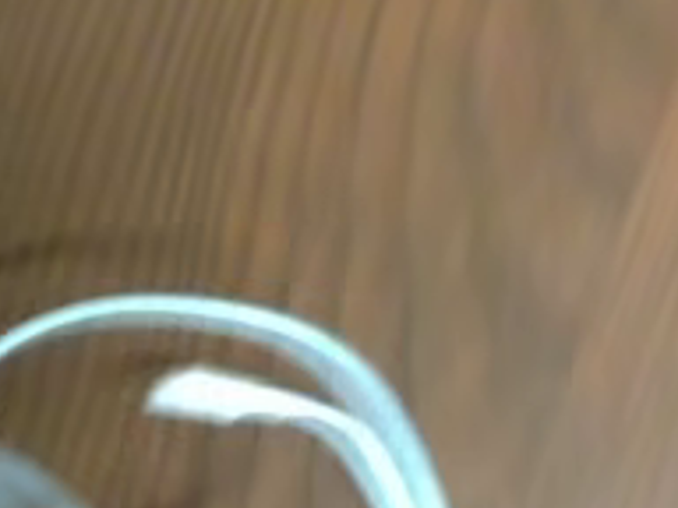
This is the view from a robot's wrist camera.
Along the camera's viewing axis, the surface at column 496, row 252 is 22.8 centimeters out.
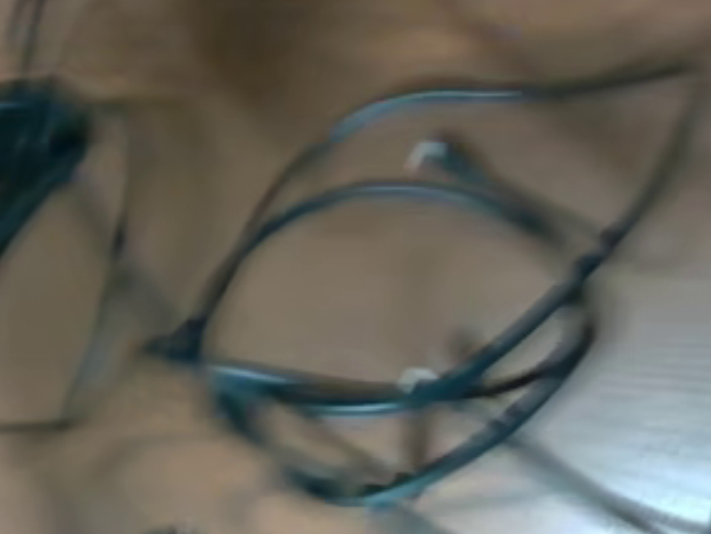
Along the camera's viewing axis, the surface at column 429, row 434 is 34.7 centimeters out.
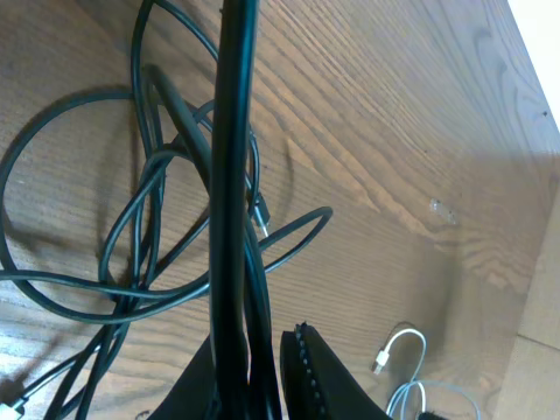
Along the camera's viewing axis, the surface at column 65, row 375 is 20.4 centimeters out.
